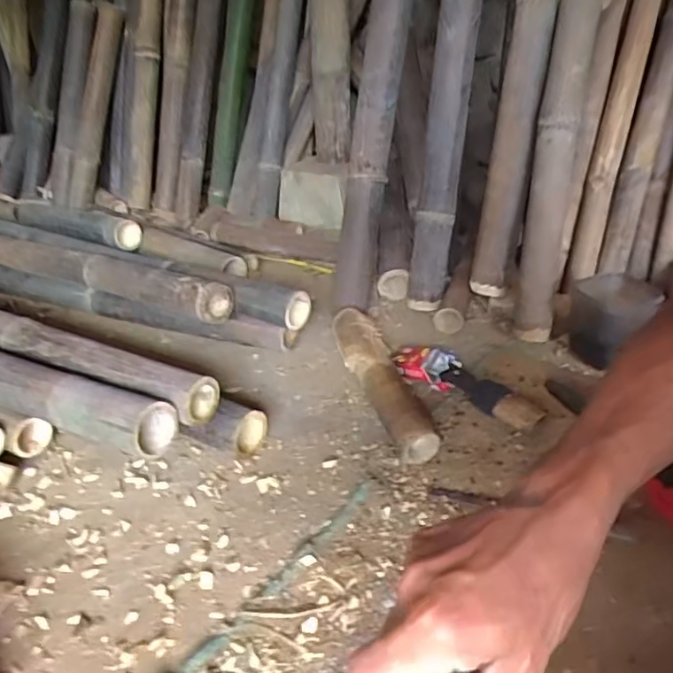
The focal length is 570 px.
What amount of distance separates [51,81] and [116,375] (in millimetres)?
1440

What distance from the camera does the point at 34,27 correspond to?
1.71 metres

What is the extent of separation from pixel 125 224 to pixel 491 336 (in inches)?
34.06

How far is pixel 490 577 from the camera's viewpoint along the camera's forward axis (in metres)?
0.29

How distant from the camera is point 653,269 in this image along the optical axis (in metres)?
1.07

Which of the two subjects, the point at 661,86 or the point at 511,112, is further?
the point at 661,86

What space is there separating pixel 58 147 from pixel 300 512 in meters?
1.59

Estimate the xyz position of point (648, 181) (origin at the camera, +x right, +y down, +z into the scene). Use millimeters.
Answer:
(585, -291, 1073)

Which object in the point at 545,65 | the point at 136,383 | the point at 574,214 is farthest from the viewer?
the point at 574,214

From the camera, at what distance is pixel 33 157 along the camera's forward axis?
1794 millimetres

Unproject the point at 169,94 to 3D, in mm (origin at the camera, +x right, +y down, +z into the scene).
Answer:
(-473, -687, 1622)

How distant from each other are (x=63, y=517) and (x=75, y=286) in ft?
1.76

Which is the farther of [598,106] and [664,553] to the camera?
[598,106]

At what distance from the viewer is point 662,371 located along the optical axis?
357mm

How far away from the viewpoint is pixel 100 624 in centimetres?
59.3

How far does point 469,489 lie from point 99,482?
0.49 metres

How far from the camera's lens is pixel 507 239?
1.03m

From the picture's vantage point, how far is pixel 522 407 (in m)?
0.80

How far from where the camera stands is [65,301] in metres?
1.16

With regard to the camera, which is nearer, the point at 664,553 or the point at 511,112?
the point at 664,553

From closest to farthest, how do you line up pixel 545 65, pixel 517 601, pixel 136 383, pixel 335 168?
pixel 517 601, pixel 136 383, pixel 545 65, pixel 335 168

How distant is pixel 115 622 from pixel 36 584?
11.2 centimetres

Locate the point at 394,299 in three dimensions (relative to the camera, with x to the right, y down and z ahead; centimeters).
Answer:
(11.7, -7.4, 115.4)
